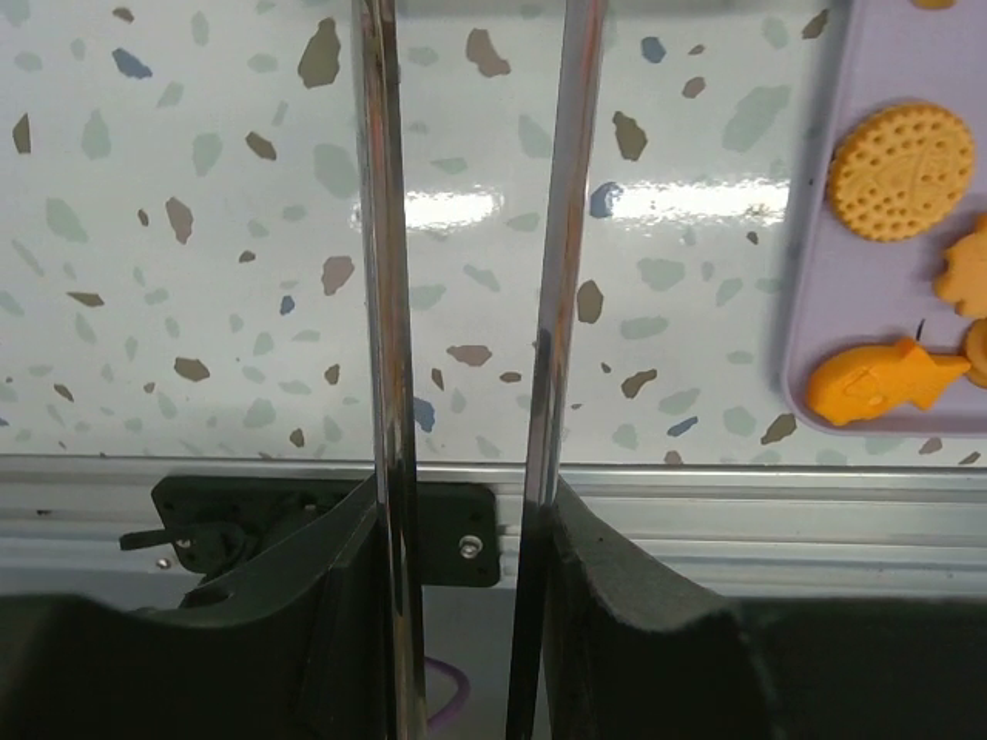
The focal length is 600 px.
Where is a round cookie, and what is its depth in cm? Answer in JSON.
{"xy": [902, 168], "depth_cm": 21.5}
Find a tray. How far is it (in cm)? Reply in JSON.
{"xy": [861, 292], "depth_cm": 24.9}
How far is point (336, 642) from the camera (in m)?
0.079
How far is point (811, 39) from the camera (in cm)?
21.1
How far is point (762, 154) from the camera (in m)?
0.231
